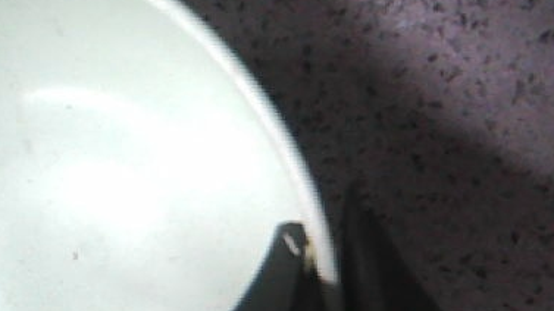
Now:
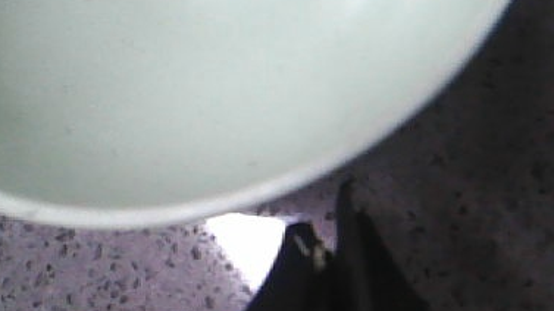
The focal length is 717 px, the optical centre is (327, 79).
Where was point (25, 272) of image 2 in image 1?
out of view
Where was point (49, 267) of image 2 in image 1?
out of view
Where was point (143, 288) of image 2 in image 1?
out of view
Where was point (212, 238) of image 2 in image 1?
out of view
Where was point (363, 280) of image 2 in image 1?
on the gripper
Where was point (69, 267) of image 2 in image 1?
out of view
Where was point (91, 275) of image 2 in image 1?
out of view
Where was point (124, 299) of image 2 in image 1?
out of view
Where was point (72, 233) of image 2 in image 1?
out of view
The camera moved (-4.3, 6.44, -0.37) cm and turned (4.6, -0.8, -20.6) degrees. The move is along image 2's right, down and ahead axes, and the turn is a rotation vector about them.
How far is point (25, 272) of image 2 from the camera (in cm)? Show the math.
Same point in image 1: out of view, so can't triangulate
Depth ≈ 15.9 cm
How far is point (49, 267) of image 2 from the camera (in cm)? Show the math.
Same point in image 1: out of view, so can't triangulate
Depth ≈ 15.8 cm
